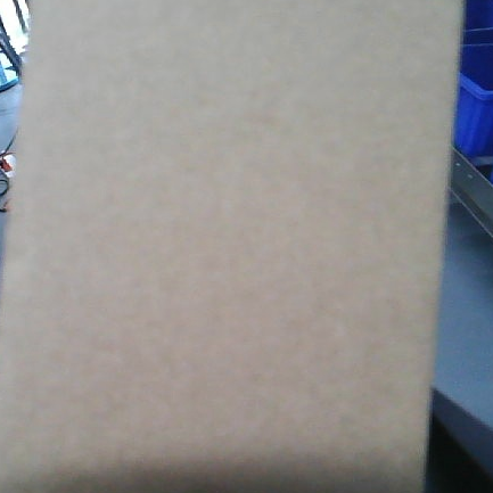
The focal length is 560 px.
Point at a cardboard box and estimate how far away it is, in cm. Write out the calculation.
Position in the image: (223, 252)
Endpoints: (5, 245), (439, 281)
Size in pixels = √((439 - 5)² + (281 - 245)²) = 435 px
Physical size ≈ 5.6 cm
Depth = focal length · physical size / size in pixels = 560 · 5.6 / 435 = 7.2 cm
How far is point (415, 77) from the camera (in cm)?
7.4
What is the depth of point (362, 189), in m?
0.072
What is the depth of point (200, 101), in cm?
7.3
